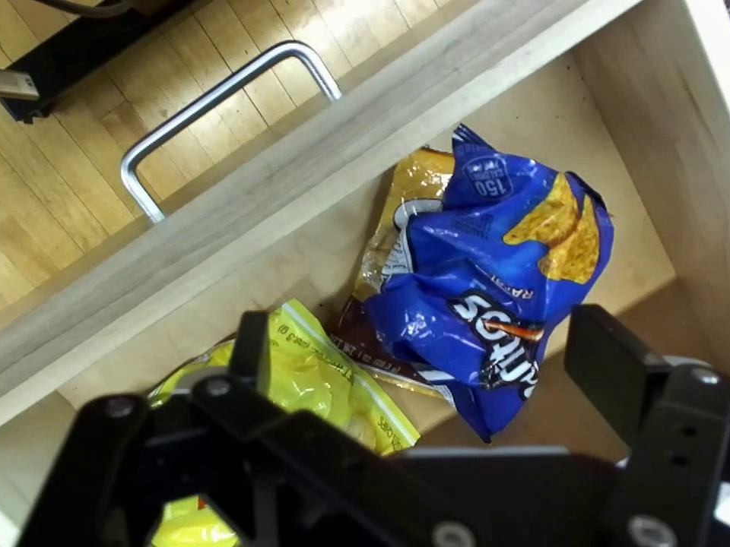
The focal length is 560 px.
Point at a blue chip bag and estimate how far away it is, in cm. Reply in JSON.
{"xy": [496, 260], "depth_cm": 22.8}
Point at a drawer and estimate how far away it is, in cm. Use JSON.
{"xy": [601, 86], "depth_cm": 27.0}
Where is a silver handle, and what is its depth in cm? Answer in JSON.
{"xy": [135, 156], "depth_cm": 26.3}
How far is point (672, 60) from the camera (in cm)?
21.0
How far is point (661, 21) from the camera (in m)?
0.204
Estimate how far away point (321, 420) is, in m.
0.098
